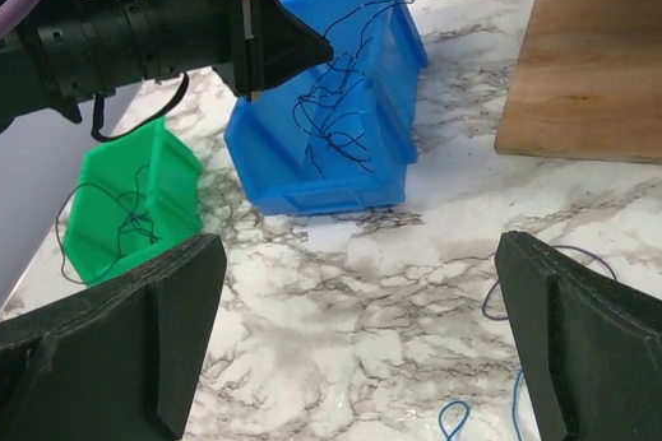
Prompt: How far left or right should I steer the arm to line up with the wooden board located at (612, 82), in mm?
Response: Right 219 millimeters

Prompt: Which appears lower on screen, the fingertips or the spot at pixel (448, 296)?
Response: The spot at pixel (448, 296)

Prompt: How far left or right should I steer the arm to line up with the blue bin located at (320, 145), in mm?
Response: Left 57 millimeters

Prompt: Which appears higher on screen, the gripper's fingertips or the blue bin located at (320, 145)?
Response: The blue bin located at (320, 145)

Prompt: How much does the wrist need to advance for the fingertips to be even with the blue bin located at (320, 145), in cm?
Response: 31.1 centimeters

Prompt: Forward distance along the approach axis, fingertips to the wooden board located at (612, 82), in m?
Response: 0.274 meters

